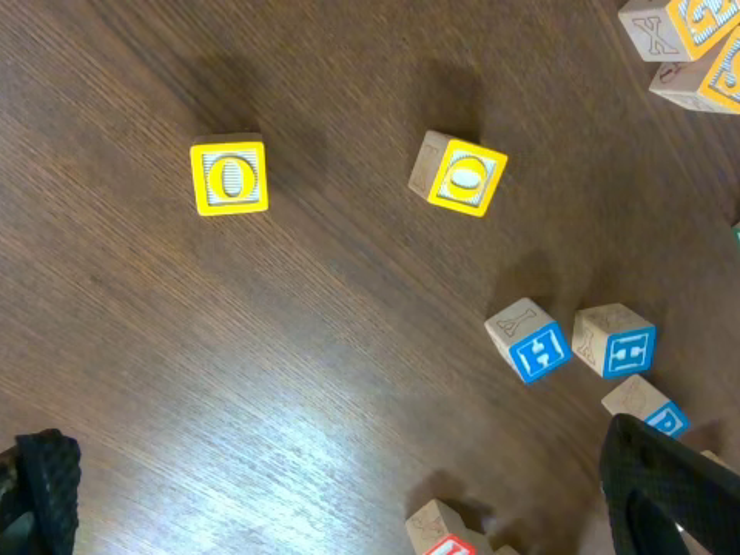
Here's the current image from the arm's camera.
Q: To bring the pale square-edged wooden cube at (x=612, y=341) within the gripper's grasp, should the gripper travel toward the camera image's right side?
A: yes
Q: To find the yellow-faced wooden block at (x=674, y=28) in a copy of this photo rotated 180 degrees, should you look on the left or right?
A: left
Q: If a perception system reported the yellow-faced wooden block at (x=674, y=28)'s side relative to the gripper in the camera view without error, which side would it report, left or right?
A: right
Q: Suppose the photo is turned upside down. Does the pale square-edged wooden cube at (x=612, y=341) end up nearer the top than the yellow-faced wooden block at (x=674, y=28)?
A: yes
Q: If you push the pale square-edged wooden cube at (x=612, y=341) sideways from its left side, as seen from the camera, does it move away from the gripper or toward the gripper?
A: away from the gripper
